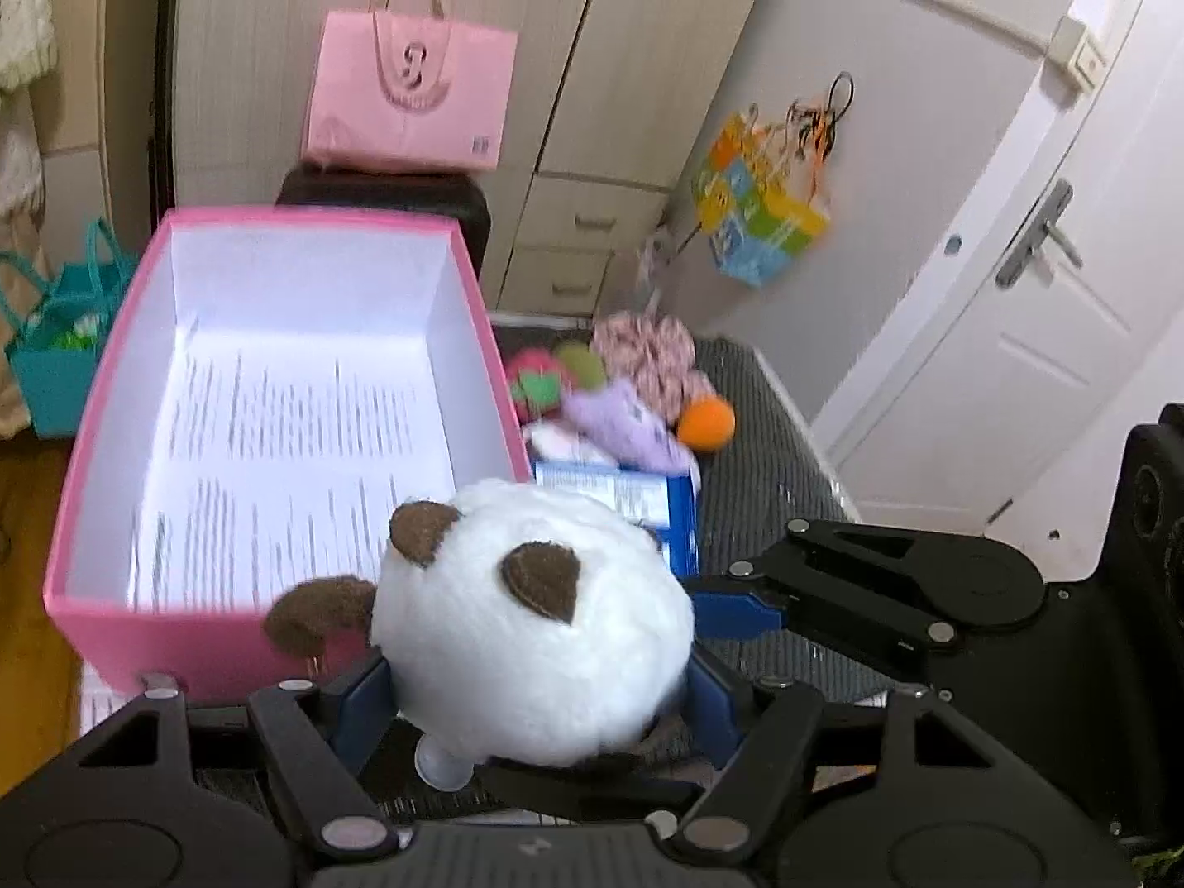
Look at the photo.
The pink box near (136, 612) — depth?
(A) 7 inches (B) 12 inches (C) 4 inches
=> A
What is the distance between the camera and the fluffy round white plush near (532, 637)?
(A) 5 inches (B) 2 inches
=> A
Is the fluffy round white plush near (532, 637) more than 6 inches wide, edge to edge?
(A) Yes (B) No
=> B
